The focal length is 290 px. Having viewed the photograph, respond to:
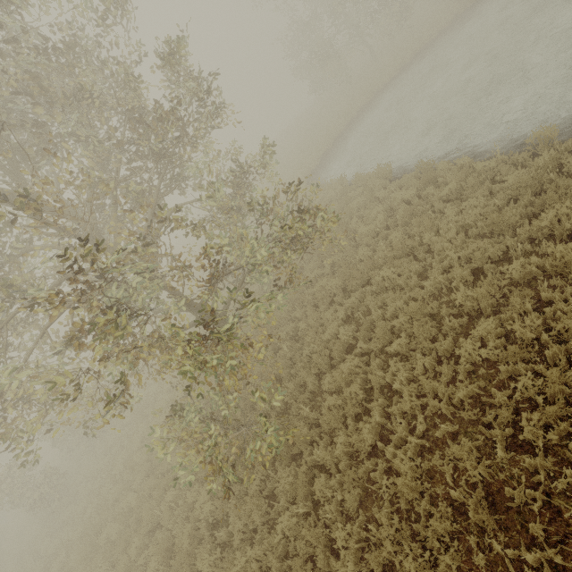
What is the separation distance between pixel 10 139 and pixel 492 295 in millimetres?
12355

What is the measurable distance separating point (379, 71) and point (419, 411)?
28.9 metres

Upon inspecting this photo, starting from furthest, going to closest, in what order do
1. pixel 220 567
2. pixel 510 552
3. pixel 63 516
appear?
pixel 63 516 → pixel 220 567 → pixel 510 552

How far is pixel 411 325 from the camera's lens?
6805 millimetres

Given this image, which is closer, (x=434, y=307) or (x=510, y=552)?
(x=510, y=552)

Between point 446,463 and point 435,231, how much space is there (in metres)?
6.17

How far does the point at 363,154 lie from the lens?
17188 mm

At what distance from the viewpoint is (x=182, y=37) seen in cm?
692

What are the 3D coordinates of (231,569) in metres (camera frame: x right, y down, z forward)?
(-1.17, 6.14, 6.19)

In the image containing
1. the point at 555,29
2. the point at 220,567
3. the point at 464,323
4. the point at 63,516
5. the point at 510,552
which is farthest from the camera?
the point at 63,516

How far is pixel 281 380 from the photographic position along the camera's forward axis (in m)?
9.74

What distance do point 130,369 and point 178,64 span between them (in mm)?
7913

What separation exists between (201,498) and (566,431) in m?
8.73

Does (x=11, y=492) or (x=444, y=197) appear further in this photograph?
(x=11, y=492)

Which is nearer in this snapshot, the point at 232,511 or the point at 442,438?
the point at 442,438

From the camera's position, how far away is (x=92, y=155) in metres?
7.19

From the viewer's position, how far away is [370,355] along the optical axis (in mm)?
7840

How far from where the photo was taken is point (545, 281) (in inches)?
221

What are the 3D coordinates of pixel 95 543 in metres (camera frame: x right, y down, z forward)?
(-7.22, 9.76, 10.82)

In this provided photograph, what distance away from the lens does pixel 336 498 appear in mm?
6035

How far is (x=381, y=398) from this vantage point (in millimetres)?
6781

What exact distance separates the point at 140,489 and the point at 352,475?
951cm

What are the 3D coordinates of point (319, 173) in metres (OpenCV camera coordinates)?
(2.37, -7.94, 20.25)
